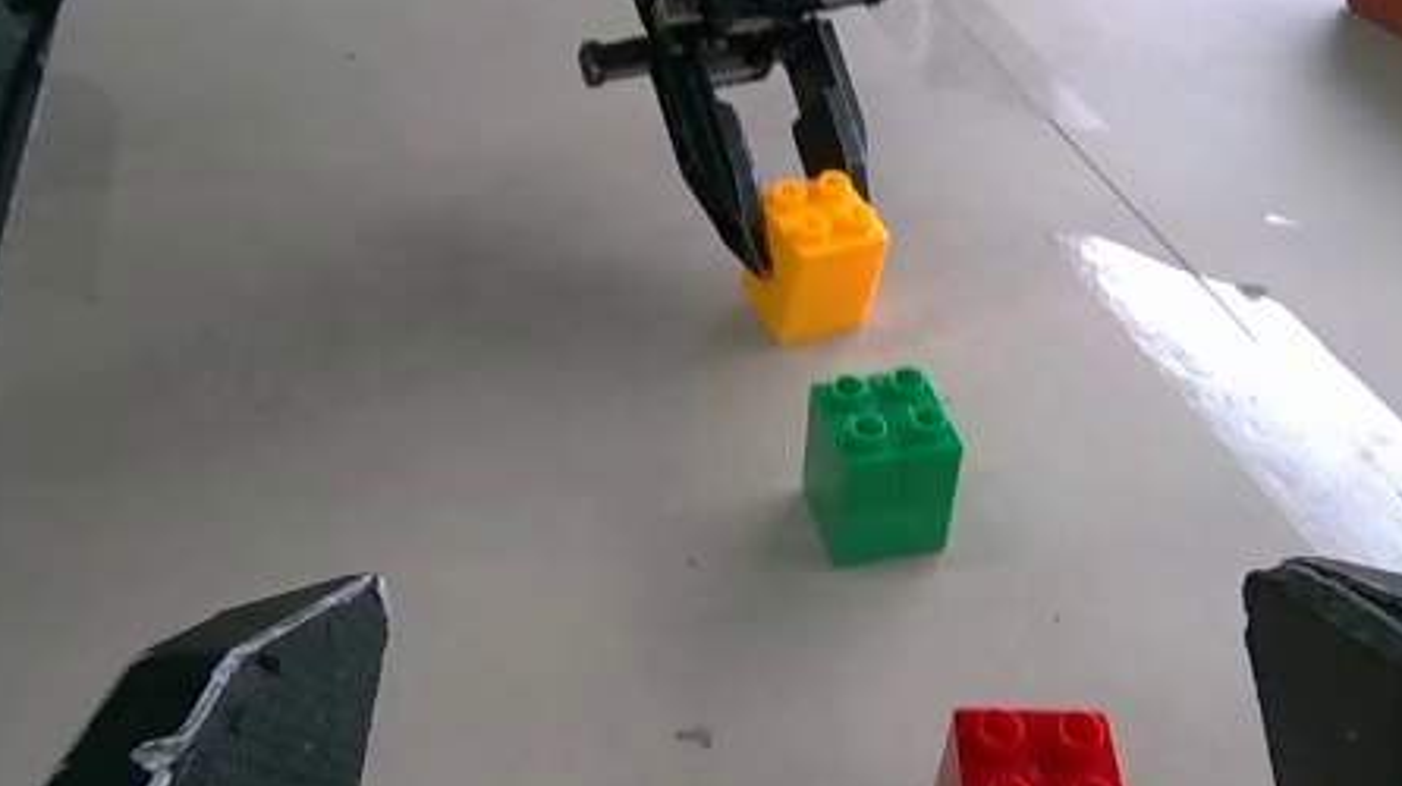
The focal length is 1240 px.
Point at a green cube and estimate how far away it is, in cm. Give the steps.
Location: (881, 454)
Endpoints: (869, 379), (895, 554)
Size in the image = √((895 - 869)² + (554 - 379)²) = 177 px
Actual size ≈ 4.5 cm
Distance from the camera = focal length × actual size / size in the image = 1240 × 4.5 / 177 = 31.5 cm
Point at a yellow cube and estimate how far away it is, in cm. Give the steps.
Location: (828, 237)
Endpoints: (794, 339), (839, 175)
Size in the image = √((839 - 794)² + (339 - 175)²) = 170 px
Actual size ≈ 5.1 cm
Distance from the camera = focal length × actual size / size in the image = 1240 × 5.1 / 170 = 37.2 cm
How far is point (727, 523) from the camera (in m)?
0.33
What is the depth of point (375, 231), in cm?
42.7
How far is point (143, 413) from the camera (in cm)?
35.9
